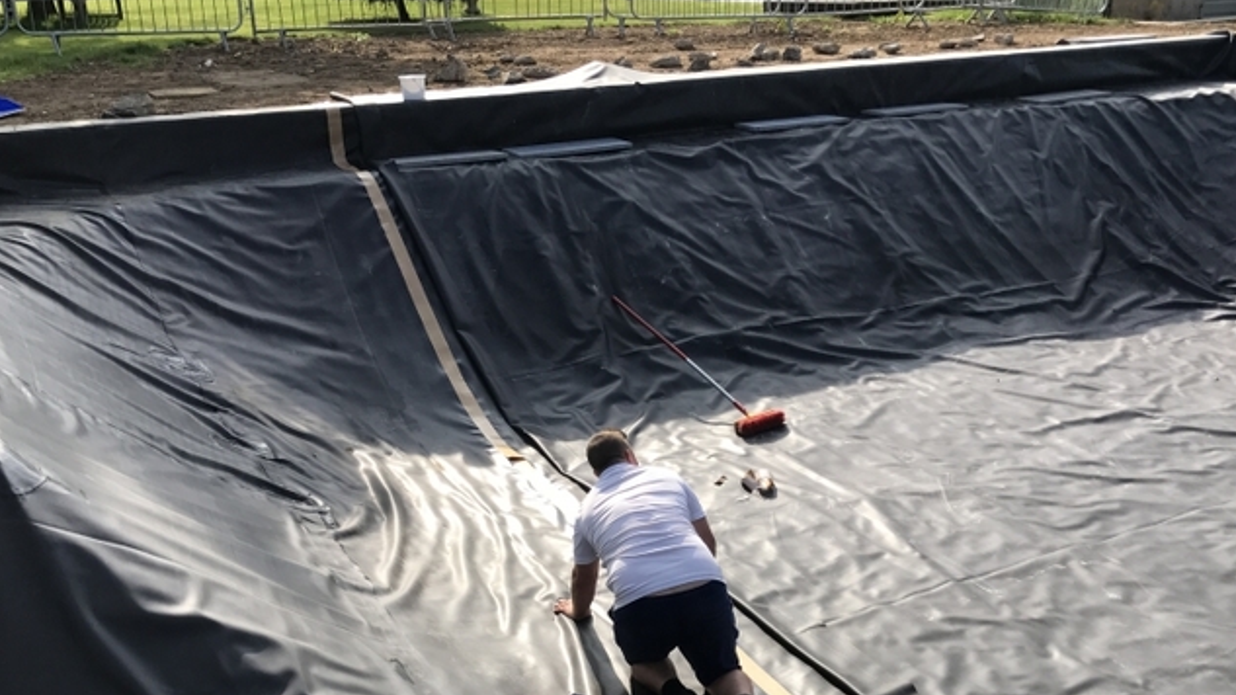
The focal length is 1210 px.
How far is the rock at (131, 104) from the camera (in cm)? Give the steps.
Edges: (101, 112), (154, 106)
Physical span ≈ 34.6 cm
Span in the image = √((154 - 101)² + (112 - 106)²) = 53 px
Depth = focal length · physical span / span in the image = 1210 · 34.6 / 53 = 789.9 cm
